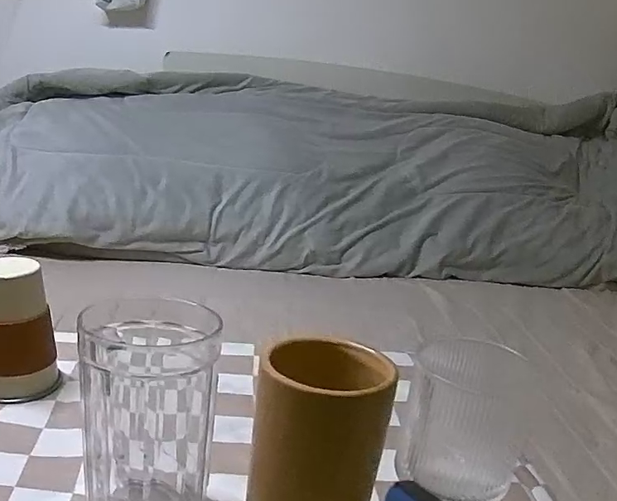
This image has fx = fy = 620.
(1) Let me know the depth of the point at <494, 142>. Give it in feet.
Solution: 5
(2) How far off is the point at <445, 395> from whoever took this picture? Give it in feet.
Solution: 1
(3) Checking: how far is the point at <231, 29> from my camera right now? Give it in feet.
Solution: 5
